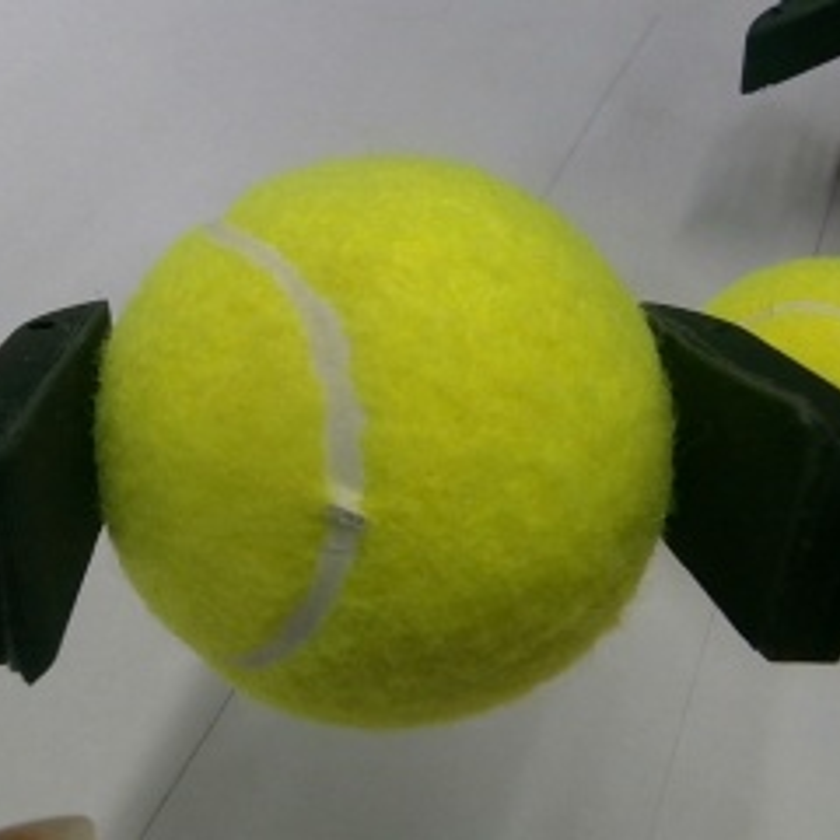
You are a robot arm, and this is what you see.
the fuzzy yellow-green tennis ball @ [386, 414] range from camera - 2.9 in
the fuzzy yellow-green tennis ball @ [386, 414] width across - 2.6 in
